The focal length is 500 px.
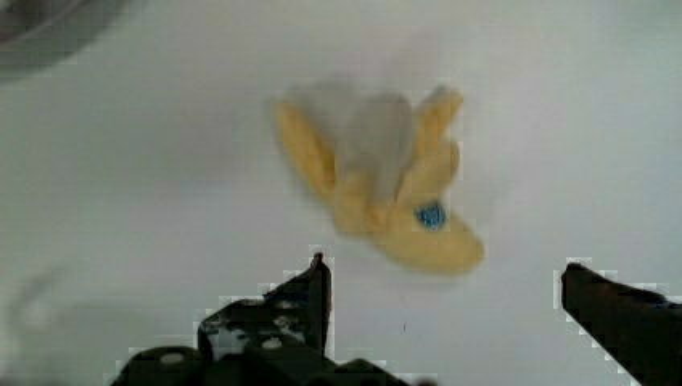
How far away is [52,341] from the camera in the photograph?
0.905 feet

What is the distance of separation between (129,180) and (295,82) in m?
0.11

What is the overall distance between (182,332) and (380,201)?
13.2 centimetres

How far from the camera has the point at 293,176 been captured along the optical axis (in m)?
0.28

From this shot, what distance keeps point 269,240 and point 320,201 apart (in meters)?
0.04

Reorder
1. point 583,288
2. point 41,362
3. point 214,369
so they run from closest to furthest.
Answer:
1. point 214,369
2. point 583,288
3. point 41,362

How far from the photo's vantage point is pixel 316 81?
282 mm

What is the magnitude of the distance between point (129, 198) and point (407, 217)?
15.6cm

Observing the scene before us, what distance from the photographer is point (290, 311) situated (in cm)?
12.1

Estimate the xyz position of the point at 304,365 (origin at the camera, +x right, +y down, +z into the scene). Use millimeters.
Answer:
(-8, 34, 94)

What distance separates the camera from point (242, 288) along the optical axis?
0.906 feet

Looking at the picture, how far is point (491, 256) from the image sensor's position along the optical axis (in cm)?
26.9

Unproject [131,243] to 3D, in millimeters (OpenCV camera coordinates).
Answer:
(-123, 32, 281)

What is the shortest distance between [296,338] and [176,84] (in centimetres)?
20.9

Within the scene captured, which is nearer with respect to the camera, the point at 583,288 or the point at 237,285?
the point at 583,288

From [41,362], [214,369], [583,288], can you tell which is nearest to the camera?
[214,369]

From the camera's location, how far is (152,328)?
10.84 inches

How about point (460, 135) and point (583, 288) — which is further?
point (460, 135)

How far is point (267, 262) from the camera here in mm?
278

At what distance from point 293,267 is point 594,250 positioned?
164 mm

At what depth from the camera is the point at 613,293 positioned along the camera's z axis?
0.466 feet

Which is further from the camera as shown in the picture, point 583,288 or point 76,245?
point 76,245

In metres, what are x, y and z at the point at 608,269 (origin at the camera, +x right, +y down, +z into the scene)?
(0.140, 0.044, 0.269)
